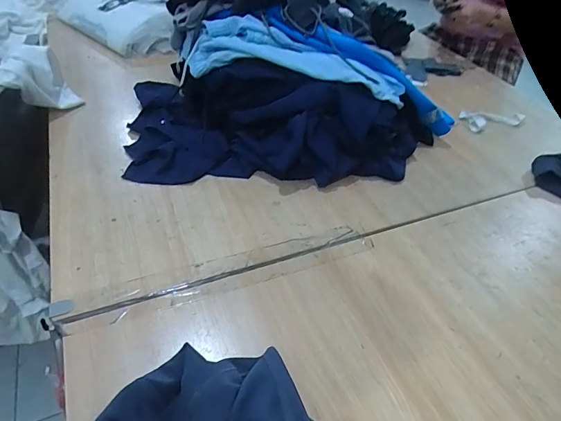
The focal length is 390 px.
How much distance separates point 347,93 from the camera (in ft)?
2.293

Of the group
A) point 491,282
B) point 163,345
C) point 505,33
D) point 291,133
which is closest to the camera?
point 163,345

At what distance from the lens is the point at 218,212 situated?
64.3cm

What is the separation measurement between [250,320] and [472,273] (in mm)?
348

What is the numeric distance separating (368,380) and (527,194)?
531 mm

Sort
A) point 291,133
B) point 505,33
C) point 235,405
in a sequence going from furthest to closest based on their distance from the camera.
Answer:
point 505,33 → point 291,133 → point 235,405

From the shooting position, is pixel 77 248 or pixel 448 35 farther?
pixel 448 35

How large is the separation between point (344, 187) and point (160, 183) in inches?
13.21

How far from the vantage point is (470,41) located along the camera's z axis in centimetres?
124.9

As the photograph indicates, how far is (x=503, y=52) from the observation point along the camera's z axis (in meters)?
1.204

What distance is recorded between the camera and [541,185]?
765 mm

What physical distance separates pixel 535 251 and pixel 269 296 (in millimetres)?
448

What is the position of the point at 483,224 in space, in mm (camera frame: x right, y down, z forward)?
(350, 23, 670)

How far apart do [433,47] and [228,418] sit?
129.3cm

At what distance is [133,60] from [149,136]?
1.391ft

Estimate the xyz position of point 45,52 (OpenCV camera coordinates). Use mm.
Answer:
(-501, -337, 826)

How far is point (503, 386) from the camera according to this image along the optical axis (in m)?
0.467

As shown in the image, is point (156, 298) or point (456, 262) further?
point (456, 262)

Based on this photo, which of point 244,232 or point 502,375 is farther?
point 244,232

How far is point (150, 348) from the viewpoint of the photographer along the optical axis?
469 mm

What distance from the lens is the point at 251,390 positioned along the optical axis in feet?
1.284

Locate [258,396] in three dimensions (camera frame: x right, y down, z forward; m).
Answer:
(-0.022, 0.185, 0.385)

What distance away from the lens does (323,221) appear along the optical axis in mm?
648
